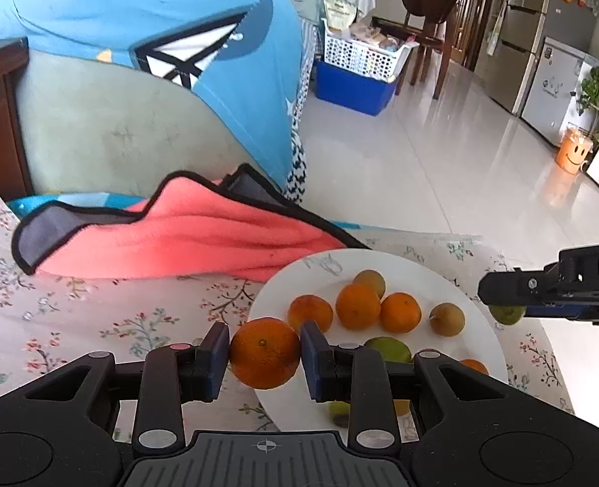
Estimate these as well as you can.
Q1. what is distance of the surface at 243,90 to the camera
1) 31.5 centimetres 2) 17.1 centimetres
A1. 1) 31.5 centimetres

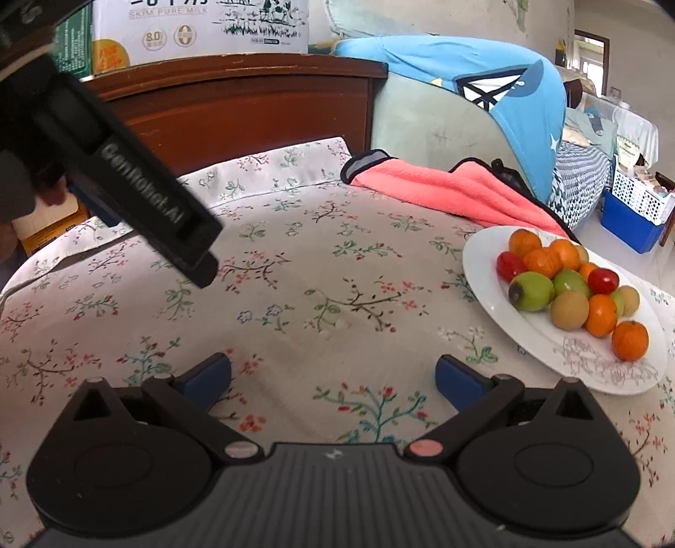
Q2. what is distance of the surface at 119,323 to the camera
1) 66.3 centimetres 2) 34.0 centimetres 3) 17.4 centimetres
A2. 3) 17.4 centimetres

